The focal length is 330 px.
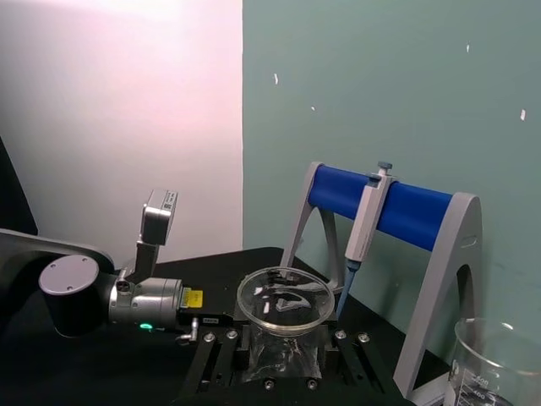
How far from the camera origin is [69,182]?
0.93 m

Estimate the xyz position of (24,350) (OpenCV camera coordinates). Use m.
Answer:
(-0.361, 0.219, 0.490)

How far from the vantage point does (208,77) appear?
999 millimetres

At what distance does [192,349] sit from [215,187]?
65.9 centimetres

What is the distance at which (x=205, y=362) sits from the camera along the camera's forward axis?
0.13m

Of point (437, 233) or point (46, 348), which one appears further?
point (46, 348)

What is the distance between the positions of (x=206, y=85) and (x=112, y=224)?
1.674 feet

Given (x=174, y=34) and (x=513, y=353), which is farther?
(x=174, y=34)

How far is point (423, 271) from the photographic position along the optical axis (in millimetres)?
520

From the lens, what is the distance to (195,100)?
1.00 m

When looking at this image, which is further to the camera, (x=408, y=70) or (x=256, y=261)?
(x=256, y=261)

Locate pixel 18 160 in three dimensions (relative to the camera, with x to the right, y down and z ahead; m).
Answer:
(-0.666, -0.114, 0.878)

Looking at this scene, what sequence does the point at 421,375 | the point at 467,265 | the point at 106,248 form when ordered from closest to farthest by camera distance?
the point at 467,265 < the point at 421,375 < the point at 106,248

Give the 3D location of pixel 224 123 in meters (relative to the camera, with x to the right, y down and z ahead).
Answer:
(-0.139, -0.251, 1.054)

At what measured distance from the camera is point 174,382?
1.438ft

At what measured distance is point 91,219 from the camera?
0.98 m

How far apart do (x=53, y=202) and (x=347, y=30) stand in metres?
0.88

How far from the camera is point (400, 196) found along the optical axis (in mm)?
428

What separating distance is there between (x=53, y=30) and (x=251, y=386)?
1027 millimetres

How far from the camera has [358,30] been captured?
23.36 inches

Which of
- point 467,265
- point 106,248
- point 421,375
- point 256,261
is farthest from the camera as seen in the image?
point 106,248

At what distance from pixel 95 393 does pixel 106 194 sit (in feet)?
2.21

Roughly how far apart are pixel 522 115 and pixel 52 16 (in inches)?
39.67
